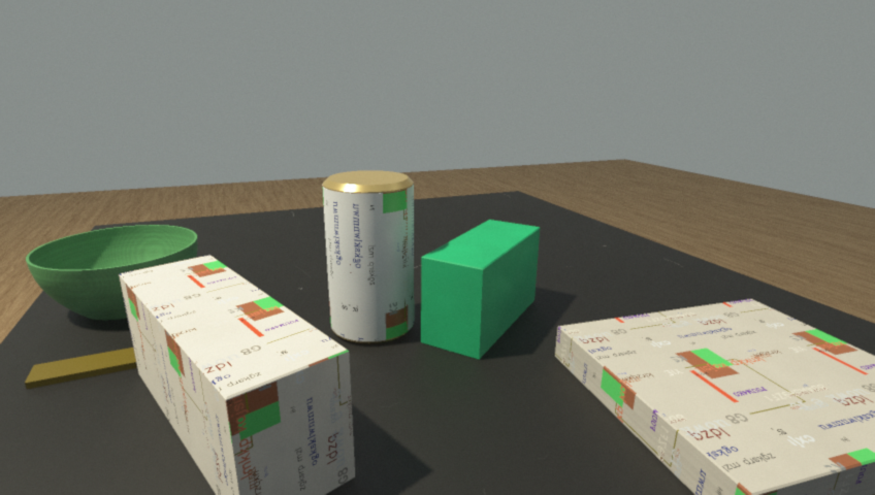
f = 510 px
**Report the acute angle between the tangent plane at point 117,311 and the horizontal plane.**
Approx. 50 deg

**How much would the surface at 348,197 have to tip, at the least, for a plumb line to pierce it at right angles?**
Approx. 89 deg

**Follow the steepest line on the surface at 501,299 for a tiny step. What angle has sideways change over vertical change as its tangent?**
Approx. 0 deg

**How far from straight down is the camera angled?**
Approx. 72 deg

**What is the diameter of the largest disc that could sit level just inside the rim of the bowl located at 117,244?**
Approx. 120 mm

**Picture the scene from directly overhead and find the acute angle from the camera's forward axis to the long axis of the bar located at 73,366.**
Approx. 65 deg

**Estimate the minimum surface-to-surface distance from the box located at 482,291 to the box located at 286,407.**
Approx. 114 mm

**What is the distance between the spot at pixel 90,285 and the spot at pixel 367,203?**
Approx. 224 mm

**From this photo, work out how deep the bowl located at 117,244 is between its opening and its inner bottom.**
Approx. 46 mm

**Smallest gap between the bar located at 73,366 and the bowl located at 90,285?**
Approx. 52 mm

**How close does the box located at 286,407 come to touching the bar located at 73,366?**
Approx. 7 mm

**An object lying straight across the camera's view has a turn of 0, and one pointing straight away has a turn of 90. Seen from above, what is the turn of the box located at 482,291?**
Approx. 61 deg

